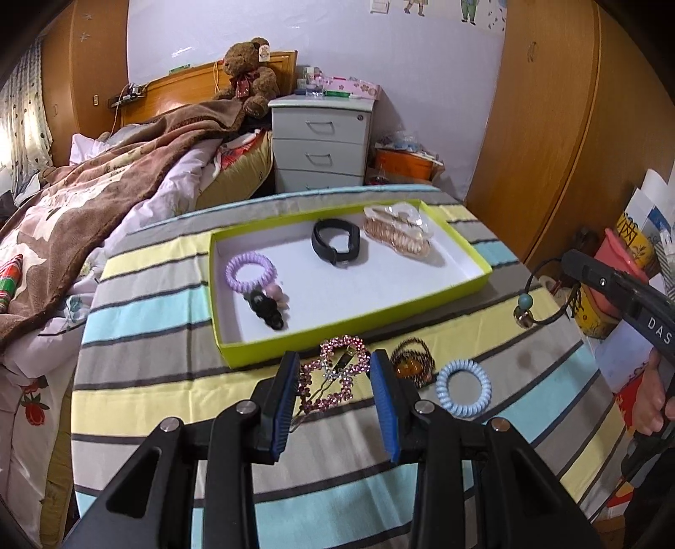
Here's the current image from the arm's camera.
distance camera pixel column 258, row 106 81.8 centimeters
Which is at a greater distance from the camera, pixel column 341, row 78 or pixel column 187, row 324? pixel column 341, row 78
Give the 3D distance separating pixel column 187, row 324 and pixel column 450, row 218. 38.6 centimeters
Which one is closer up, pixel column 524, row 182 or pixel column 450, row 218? pixel column 450, row 218
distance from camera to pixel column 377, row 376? 9.7 centimeters
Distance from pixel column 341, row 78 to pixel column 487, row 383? 133.2 centimeters
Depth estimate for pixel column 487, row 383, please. 18.6 centimeters
